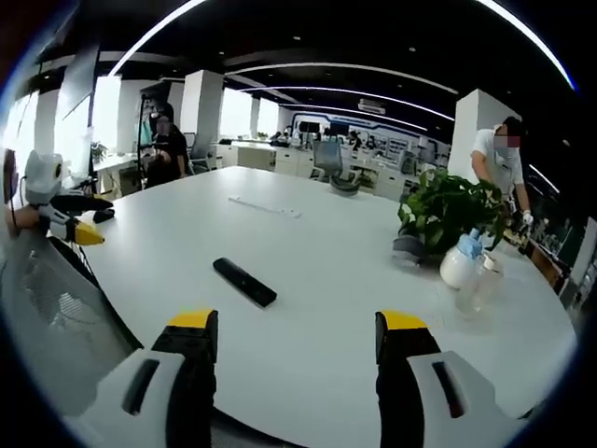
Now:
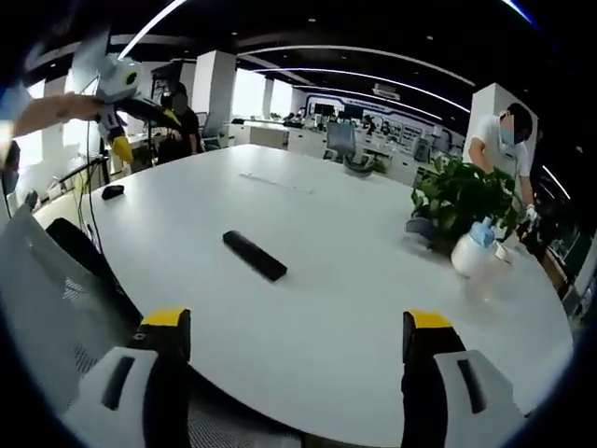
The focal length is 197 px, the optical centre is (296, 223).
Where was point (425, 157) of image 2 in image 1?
[412, 169]
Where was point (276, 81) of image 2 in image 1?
[262, 100]
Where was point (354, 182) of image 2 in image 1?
[340, 202]
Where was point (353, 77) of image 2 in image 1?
[338, 93]
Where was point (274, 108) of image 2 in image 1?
[261, 127]
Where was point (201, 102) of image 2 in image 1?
[189, 122]
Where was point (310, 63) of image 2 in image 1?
[295, 81]
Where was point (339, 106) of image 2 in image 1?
[324, 123]
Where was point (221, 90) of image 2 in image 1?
[209, 109]
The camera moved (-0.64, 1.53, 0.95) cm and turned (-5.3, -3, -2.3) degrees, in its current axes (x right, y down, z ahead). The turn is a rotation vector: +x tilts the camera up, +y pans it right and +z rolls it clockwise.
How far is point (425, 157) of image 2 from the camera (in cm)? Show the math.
Match in image 1: (412, 169)
Lens distortion: too large to triangulate
Depth by eye ≈ 260.0 cm
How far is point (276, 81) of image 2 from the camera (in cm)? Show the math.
Match in image 1: (262, 100)
Lens distortion: too large to triangulate
Depth by eye ≈ 477.6 cm
